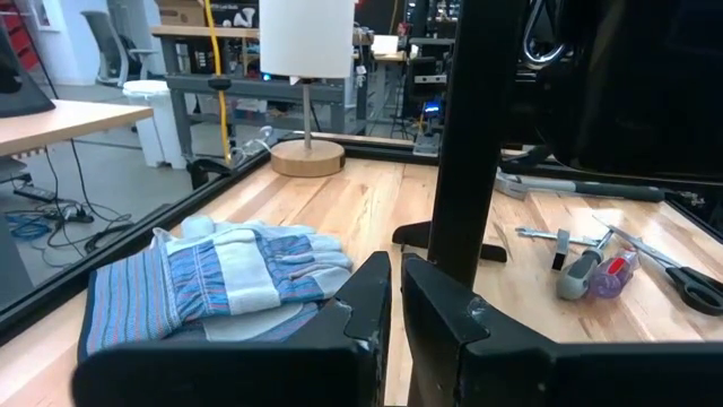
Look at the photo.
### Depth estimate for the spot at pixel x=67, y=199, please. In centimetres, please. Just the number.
260.4

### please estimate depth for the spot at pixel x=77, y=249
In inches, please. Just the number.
79.5

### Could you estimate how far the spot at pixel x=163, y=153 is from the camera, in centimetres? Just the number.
336.7

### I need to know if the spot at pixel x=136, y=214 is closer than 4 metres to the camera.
yes

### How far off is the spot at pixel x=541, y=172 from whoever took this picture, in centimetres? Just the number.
69.4

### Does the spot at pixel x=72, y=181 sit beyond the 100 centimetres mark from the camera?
yes

